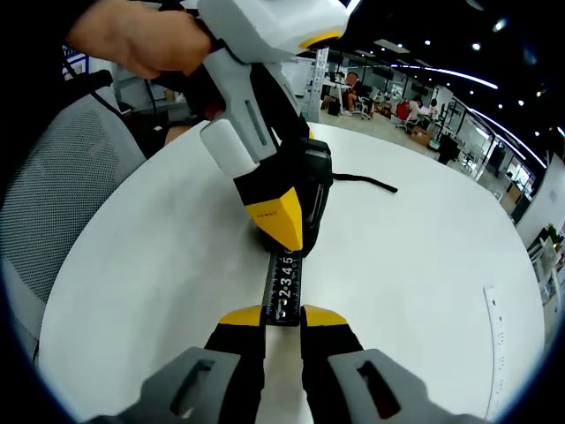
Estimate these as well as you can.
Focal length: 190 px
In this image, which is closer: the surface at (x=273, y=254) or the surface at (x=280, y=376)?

the surface at (x=280, y=376)

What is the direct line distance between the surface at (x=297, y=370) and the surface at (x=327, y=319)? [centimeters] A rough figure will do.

5 cm

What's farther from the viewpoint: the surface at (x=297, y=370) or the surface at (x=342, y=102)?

the surface at (x=342, y=102)

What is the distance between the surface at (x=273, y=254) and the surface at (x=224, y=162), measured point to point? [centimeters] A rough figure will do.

9 cm

